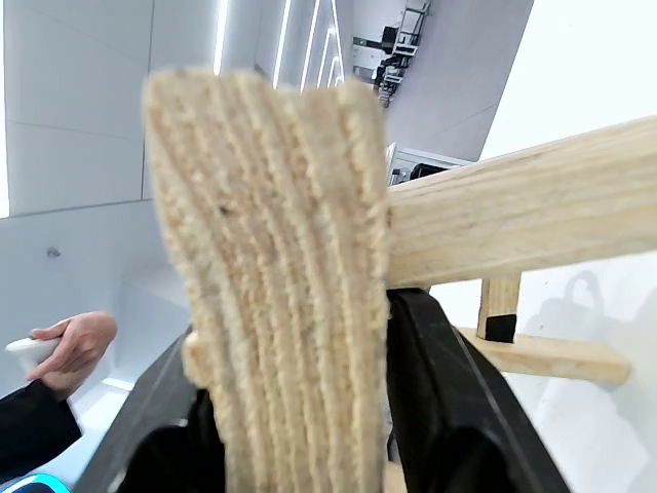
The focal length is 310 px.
The depth at the spot at pixel (640, 37) is 28.1 centimeters.
As the crow flies, the spot at pixel (505, 134) to the spot at pixel (640, 37) is 22.7 centimeters.
As far as I can tell, the spot at pixel (303, 447) is 6.2 centimeters from the camera.
Of the spot at pixel (505, 134) and the spot at pixel (546, 161), the one sitting further away is the spot at pixel (505, 134).
The range from the camera to the spot at pixel (409, 260) is 7.9 centimeters.
